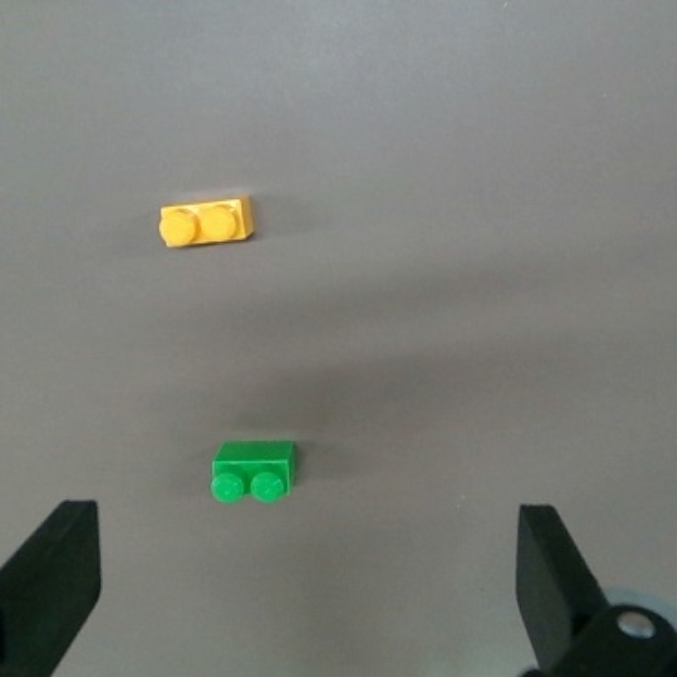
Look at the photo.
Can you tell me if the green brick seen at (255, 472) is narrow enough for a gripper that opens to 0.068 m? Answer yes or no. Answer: Yes.
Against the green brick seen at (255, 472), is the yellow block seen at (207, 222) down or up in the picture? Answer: Up.
